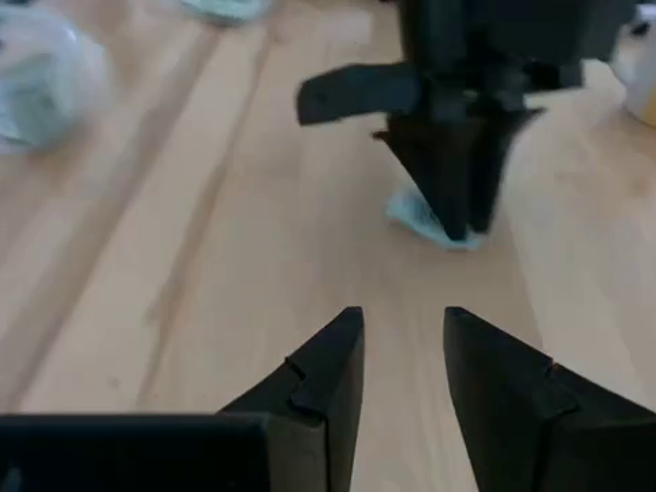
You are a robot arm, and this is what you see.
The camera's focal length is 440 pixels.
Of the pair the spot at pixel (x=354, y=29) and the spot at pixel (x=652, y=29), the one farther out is the spot at pixel (x=354, y=29).
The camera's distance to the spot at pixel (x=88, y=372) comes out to 19.6 centimetres.
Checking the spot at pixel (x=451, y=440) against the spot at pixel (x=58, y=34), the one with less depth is the spot at pixel (x=451, y=440).
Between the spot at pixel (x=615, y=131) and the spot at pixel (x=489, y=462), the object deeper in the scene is the spot at pixel (x=615, y=131).
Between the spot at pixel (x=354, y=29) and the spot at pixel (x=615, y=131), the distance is 27.6 centimetres.
